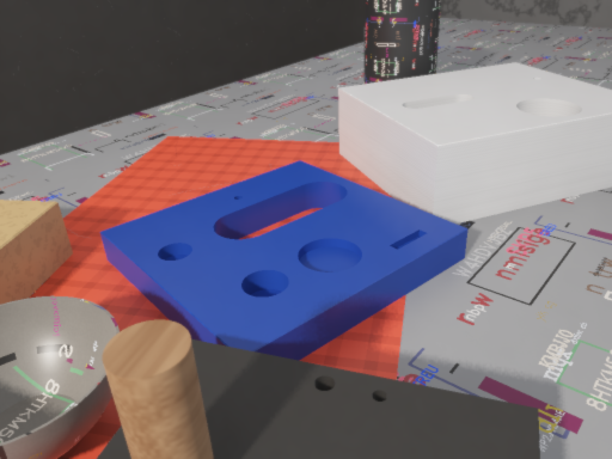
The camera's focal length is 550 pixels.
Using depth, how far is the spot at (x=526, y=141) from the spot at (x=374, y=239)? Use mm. 122 millimetres.
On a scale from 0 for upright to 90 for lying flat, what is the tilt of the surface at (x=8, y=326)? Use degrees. 17°.
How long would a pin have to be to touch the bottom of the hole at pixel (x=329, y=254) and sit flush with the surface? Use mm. 5 millimetres.
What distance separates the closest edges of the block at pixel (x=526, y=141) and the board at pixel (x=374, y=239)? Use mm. 13 millimetres.
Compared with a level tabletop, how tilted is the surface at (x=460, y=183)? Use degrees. 90°.
